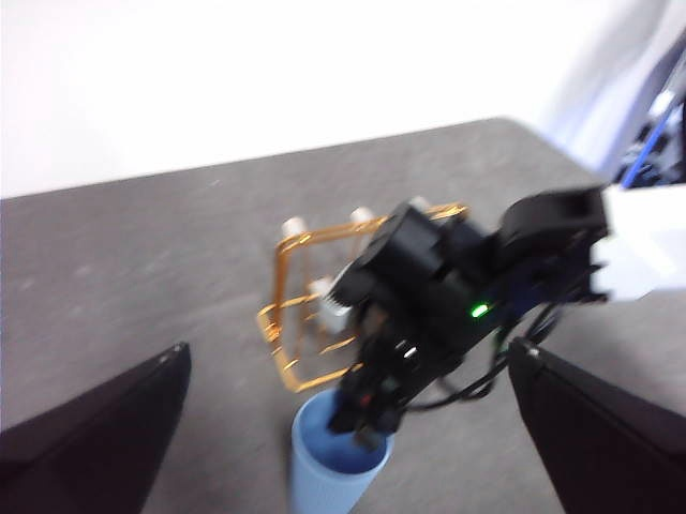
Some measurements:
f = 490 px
Out of the surface at column 269, row 422 and the surface at column 560, row 401, which one is the farther away?
the surface at column 269, row 422
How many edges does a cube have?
Twelve edges.
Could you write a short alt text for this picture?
A black robot arm reaches toward a blue cup beside a gold wire rack on a grey surface.
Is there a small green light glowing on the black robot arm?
Yes, there is.
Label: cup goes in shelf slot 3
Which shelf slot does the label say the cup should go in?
The label says the cup should go in shelf slot 3.
whats closer to the camera the upright cup seen at column 332, row 477 or the surface at column 386, row 36
the upright cup seen at column 332, row 477
does the surface at column 617, row 87 sit further than 70 cm away from the lens
Reply YES or NO.
YES
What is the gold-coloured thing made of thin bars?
It looks like a small wire rack.
depth from camera for the rack seen at column 295, row 321
(Unit: cm)
62.4 cm
